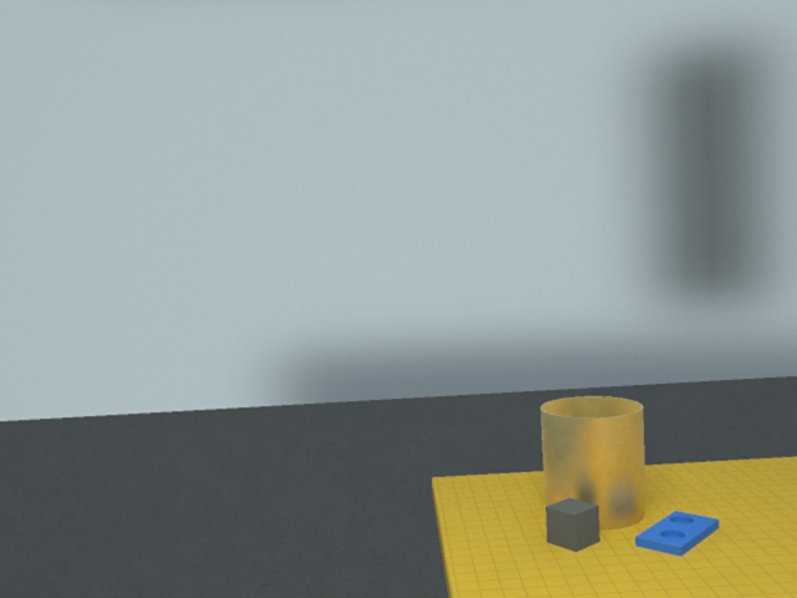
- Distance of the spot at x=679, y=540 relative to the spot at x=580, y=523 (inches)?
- 4 inches.
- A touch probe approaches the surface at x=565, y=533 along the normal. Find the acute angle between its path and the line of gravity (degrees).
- 90 deg.
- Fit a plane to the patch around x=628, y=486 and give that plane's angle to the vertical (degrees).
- 1 deg.
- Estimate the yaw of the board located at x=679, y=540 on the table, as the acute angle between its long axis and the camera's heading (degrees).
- 43 deg.
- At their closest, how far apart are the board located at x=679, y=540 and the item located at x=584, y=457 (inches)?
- 1 inch.
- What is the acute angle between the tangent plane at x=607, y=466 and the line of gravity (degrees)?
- 1 deg.
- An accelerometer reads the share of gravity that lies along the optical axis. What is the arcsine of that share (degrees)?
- 5 deg.
